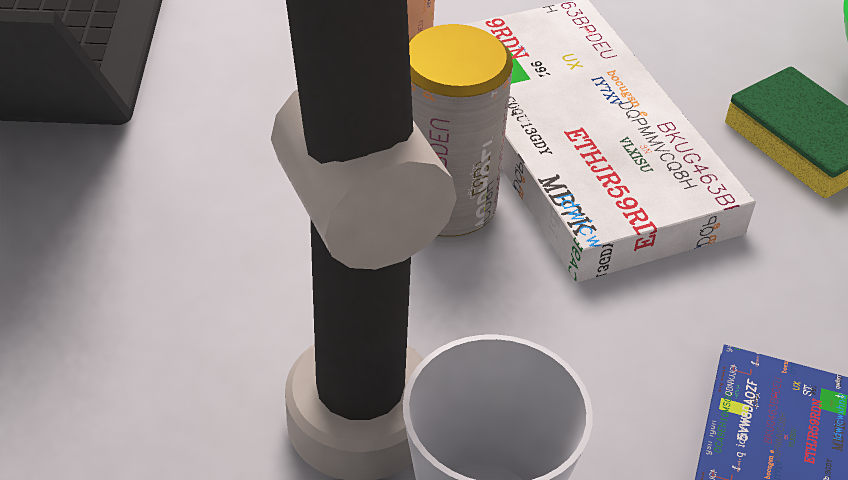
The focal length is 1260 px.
the can at column 463, row 113 distance from viewpoint: 72.1 cm.
pixel column 554, row 371 depth value: 61.8 cm.
the sponge at column 796, row 128 depth from viewpoint: 84.6 cm.
camera-to-pixel column 4, row 81 distance: 76.8 cm.
depth reading for the box at column 606, row 147: 81.8 cm.
